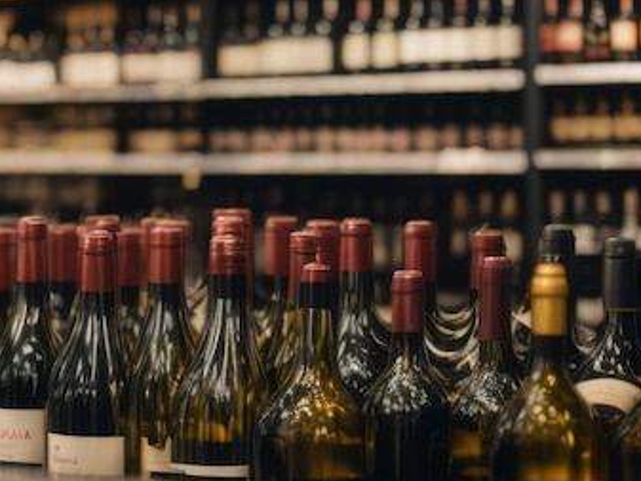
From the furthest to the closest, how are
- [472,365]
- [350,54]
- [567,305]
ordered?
[350,54] → [472,365] → [567,305]

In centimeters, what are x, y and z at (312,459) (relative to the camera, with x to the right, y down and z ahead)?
(-1, 19, 119)

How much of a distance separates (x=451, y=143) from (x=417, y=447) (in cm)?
365

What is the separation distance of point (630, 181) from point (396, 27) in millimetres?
965

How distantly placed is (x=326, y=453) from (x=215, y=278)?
188 millimetres

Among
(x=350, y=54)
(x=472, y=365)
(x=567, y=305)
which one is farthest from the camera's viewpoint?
(x=350, y=54)

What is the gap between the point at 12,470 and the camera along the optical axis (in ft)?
3.39

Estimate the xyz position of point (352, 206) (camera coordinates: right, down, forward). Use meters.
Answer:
(0.12, -0.13, 5.02)

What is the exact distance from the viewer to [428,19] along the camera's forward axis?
191 inches

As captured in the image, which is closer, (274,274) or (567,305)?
(567,305)

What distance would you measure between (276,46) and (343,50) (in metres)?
0.24

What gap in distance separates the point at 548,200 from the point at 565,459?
11.8ft

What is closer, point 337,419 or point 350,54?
point 337,419

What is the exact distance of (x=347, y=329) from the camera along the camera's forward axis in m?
1.42

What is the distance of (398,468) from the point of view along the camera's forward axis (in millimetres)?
1197

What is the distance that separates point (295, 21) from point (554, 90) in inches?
39.3

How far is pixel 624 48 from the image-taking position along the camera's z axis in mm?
4406

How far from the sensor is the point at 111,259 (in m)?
1.28

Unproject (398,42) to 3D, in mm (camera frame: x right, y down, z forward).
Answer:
(268, -680, 4676)

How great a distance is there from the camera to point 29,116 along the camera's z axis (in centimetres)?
574

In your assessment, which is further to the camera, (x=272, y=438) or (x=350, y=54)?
(x=350, y=54)

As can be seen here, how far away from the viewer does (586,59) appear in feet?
14.5

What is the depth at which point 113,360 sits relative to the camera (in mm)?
1349
